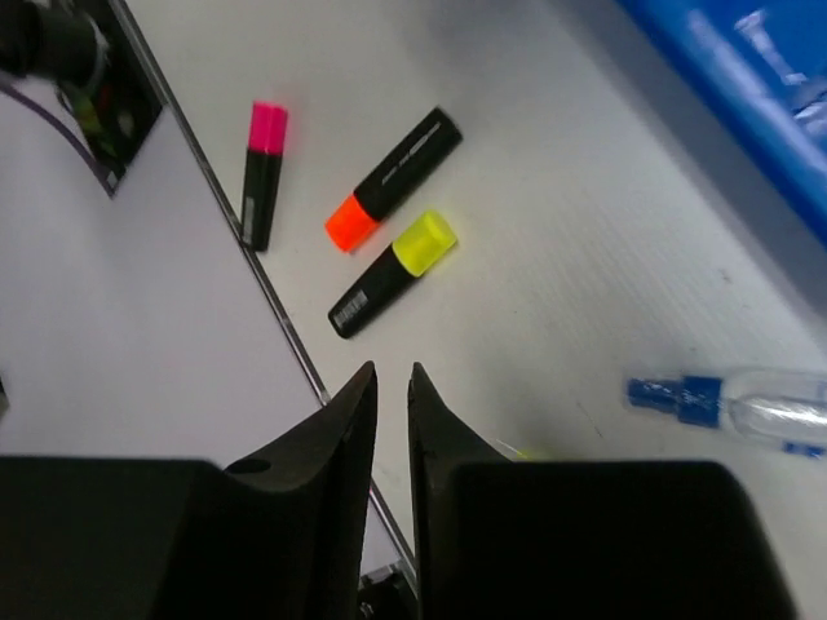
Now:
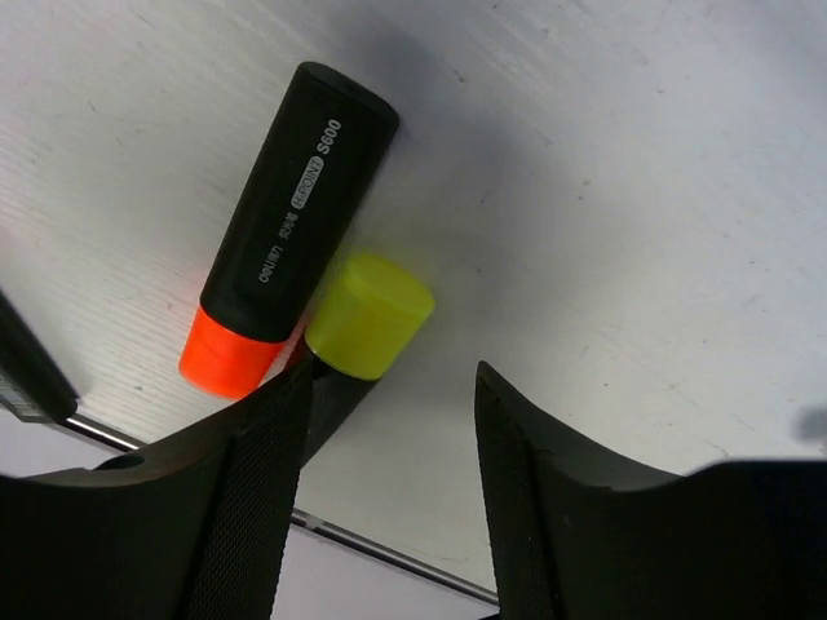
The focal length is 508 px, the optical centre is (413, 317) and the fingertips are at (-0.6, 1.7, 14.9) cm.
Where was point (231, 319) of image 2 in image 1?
[362, 199]
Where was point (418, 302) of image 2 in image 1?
[446, 237]
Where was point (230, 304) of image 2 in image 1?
[366, 191]
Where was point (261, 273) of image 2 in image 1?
[384, 178]
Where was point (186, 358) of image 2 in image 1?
[331, 219]
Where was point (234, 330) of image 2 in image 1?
[360, 205]
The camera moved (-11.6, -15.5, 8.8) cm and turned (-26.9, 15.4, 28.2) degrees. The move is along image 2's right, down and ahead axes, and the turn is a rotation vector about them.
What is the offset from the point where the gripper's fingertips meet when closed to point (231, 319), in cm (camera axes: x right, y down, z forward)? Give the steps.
Same point in image 1: (362, 199)
Lens distortion: small
With the camera's turn undone = (362, 199) rotated by (26.9, -15.4, -28.2) degrees = (44, -27)
Shift in y = -27 - 319 = -346 px
Pixels from centre = -27 - 317 = -344 px
Depth = (focal length * move down - pixels from centre * move ahead) / shift = (508 * (-15.5) - (-344) * 8.8) / (-346) = (-7874 - (-3027.2)) / (-346) = -4846.8 / (-346) = 14.0 cm
Right of the camera = (x - centre x) * depth / focal length = (231 - 413) * 14.0 / 508 = -5.0 cm
Down from the camera = (y - centre y) * depth / focal length = (319 - 317) * 14.0 / 508 = 0.1 cm
From the fingertips = (right, down, depth) - fingertips = (-5.0, 0.1, 14.0) - (-0.6, 1.7, 14.9) = (-4.4, -1.6, -0.9) cm
Between the fingers? maybe
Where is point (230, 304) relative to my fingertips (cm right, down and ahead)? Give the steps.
Same point in image 1: (366, 191)
Lens distortion: small
With the camera's turn undone = (366, 191) rotated by (26.9, -15.4, -28.2) degrees = (41, -41)
Shift in y = -41 - 304 = -345 px
Pixels from centre = -41 - 317 = -358 px
Depth = (focal length * move down - pixels from centre * move ahead) / shift = (508 * (-15.5) - (-358) * 8.8) / (-345) = (-7874 - (-3150.4)) / (-345) = -4723.6 / (-345) = 13.7 cm
Right of the camera = (x - centre x) * depth / focal length = (230 - 413) * 13.7 / 508 = -4.9 cm
Down from the camera = (y - centre y) * depth / focal length = (304 - 317) * 13.7 / 508 = -0.4 cm
From the fingertips = (right, down, depth) - fingertips = (-4.9, -0.4, 13.7) - (-0.6, 1.7, 14.9) = (-4.3, -2.1, -1.2) cm
Between the fingers? no
